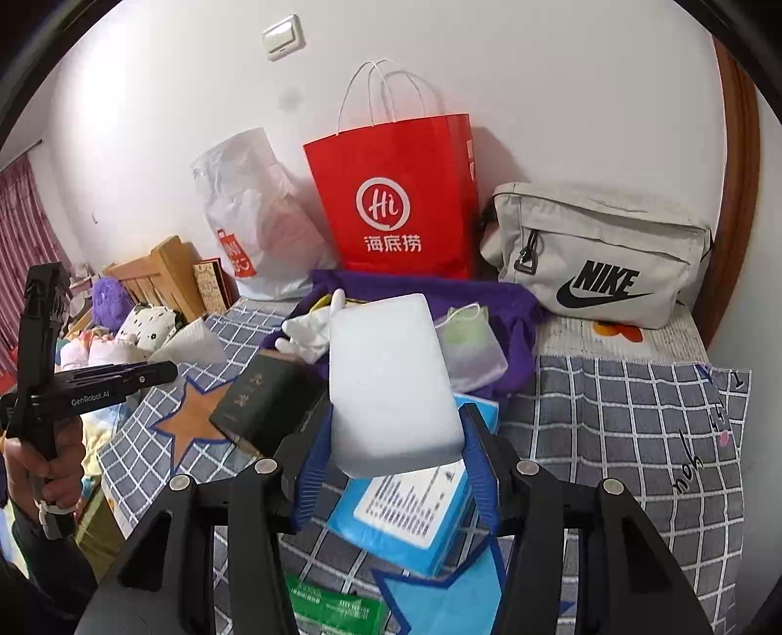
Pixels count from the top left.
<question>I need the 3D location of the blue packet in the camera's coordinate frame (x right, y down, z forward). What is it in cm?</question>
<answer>(0.6, 13.5, 18.8)</answer>
